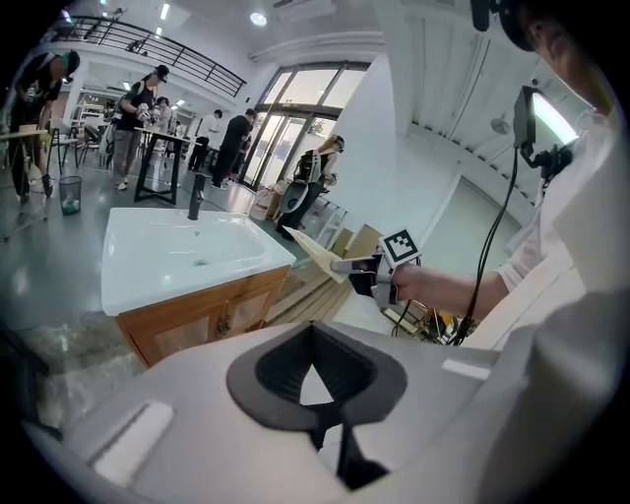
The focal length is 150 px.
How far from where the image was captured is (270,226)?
7.394 ft

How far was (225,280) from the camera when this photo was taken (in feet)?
1.174

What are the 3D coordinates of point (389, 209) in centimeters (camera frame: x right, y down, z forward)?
(121.0, -66.6, 217.4)

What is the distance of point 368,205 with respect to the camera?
2.297 meters

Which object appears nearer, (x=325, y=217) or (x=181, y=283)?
(x=181, y=283)

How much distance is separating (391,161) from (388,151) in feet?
0.663

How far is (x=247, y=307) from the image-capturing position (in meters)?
0.529

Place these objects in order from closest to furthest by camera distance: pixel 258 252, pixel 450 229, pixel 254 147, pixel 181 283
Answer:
pixel 181 283, pixel 258 252, pixel 450 229, pixel 254 147

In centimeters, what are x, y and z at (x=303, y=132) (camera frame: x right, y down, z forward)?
(-24.0, -290.8, 306.7)

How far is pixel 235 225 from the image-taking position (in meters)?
0.616

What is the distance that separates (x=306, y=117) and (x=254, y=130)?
5.619ft

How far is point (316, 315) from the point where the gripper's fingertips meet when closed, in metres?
1.359

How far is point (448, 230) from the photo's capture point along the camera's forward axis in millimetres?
1844

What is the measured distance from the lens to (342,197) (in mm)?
2454

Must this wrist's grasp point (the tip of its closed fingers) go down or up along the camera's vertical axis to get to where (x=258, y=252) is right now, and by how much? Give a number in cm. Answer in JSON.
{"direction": "up", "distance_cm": 4.7}

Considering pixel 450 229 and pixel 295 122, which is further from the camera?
pixel 295 122

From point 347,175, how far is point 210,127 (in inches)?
140.39

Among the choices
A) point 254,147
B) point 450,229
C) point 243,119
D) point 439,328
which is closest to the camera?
point 439,328

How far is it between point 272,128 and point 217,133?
4.919 feet

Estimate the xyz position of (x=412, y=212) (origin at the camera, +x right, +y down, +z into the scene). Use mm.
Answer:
(1553, -606, 2029)

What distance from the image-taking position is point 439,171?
1.750 metres

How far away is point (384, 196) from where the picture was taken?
2175 mm

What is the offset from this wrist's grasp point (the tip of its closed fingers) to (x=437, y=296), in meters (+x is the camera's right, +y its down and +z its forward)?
(0.238, 0.038, 0.127)

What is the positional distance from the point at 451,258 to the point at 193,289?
9.651 feet

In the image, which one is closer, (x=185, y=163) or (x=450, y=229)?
(x=450, y=229)

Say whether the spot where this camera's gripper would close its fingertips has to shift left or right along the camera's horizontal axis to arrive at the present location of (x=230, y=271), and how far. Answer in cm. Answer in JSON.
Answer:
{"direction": "left", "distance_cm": 23.8}

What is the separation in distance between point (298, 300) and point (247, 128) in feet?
10.650
